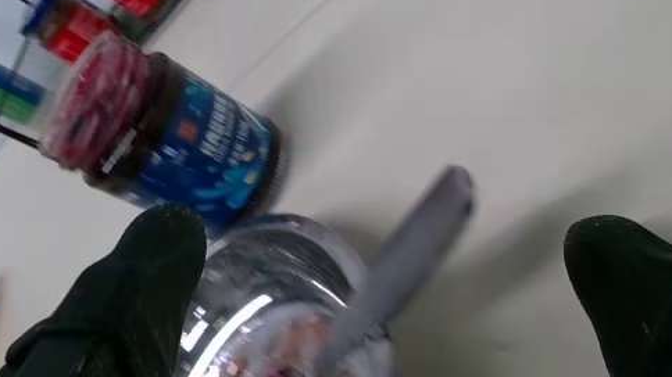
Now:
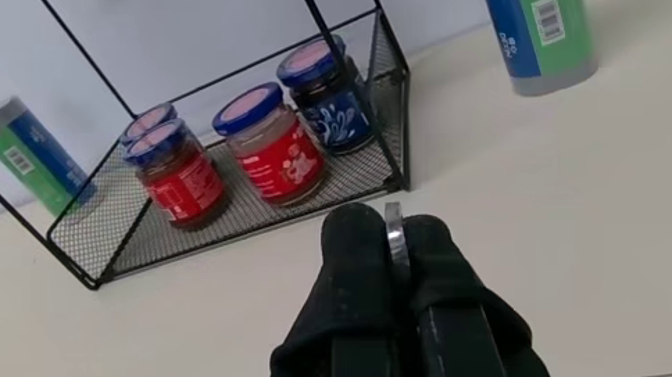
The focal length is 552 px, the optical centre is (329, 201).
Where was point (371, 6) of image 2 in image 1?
out of view
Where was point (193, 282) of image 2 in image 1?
hidden
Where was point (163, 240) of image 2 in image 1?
hidden
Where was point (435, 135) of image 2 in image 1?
out of view
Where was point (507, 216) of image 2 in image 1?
out of view
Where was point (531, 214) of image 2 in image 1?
out of view
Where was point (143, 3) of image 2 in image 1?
out of view
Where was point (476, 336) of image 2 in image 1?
on the gripper
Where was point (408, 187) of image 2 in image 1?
out of view
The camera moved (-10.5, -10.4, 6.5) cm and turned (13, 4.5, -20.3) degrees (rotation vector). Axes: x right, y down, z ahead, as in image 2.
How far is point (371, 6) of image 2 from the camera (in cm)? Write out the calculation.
In image 1: out of view, so can't triangulate
Estimated depth ≈ 51.1 cm
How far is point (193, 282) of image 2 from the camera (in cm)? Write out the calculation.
In image 1: hidden, so can't triangulate
Estimated depth ≈ 41.7 cm
